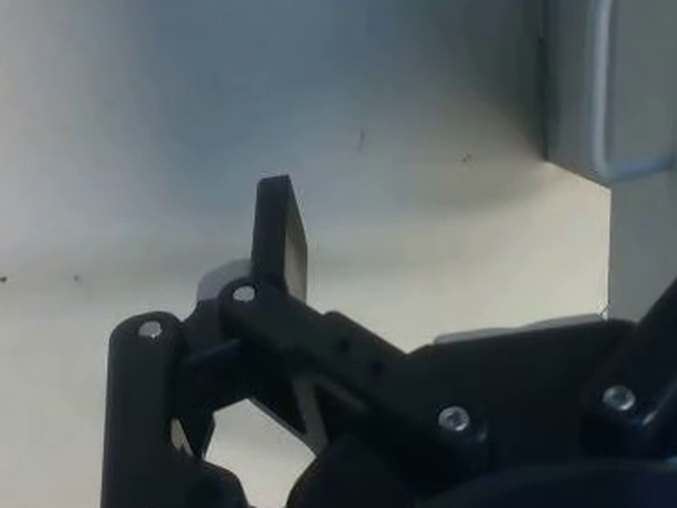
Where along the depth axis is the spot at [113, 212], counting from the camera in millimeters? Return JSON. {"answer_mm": 507}
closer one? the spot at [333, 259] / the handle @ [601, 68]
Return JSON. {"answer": "handle @ [601, 68]"}
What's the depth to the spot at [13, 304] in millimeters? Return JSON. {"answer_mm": 494}
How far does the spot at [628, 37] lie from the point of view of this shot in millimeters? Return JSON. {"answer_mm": 351}
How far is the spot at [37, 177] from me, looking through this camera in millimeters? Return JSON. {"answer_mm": 479}
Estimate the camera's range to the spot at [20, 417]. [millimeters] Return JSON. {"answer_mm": 517}
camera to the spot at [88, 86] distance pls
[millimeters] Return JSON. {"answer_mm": 478}
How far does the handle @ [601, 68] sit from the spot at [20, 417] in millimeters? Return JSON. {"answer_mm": 318}
